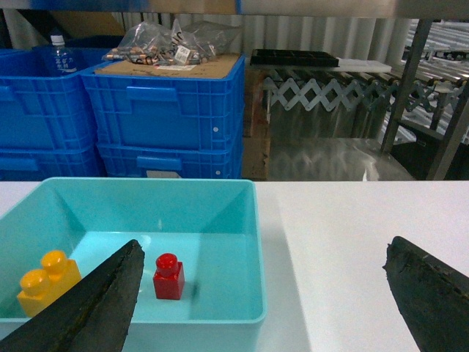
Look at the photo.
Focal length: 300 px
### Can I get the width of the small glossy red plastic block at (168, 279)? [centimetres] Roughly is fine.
roughly 4 cm

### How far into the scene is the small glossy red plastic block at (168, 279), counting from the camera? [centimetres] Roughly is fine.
roughly 35 cm

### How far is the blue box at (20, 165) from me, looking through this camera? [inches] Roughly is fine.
roughly 26 in

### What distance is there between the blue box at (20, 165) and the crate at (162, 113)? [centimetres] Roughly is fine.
roughly 34 cm

